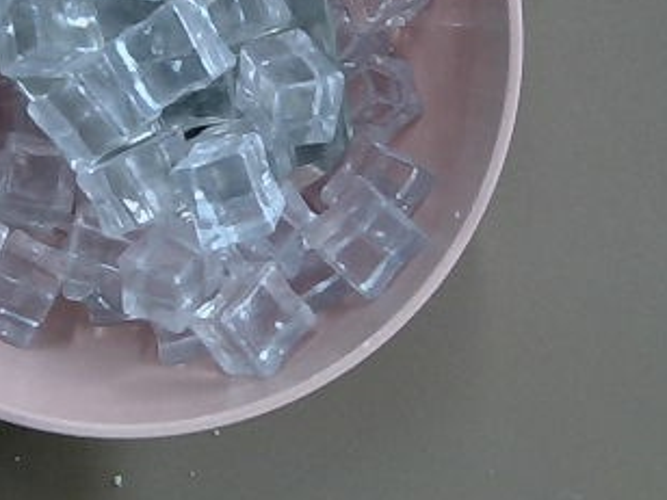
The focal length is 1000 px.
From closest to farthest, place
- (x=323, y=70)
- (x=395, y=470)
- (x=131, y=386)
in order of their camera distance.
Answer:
(x=323, y=70)
(x=131, y=386)
(x=395, y=470)

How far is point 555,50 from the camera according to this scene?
1.163 feet

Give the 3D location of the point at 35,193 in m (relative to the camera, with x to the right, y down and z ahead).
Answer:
(-0.086, -0.016, 0.285)

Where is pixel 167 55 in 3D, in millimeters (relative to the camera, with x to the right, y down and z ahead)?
(-42, -50, 251)

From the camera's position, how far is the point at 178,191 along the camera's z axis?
0.853 feet

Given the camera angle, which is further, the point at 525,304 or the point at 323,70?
the point at 525,304

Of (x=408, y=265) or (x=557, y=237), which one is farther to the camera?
(x=557, y=237)

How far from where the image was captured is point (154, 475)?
0.34m

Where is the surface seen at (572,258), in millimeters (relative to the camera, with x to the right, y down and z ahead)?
(84, 3, 356)

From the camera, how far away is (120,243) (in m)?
0.28

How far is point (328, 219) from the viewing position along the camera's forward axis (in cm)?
27.9

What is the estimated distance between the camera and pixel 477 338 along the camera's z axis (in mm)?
354

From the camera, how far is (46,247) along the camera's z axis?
28.8 centimetres

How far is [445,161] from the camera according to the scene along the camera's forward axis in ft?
0.94

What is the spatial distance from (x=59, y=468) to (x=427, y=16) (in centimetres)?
19.5

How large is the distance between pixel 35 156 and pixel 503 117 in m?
0.13

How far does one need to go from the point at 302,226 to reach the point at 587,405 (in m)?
0.14

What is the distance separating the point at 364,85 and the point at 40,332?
0.12 metres

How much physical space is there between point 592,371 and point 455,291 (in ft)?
0.18

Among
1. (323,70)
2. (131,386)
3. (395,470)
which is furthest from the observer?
(395,470)

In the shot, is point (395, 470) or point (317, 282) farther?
point (395, 470)

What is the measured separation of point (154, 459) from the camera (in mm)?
345

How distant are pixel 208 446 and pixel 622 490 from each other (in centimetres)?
14.6
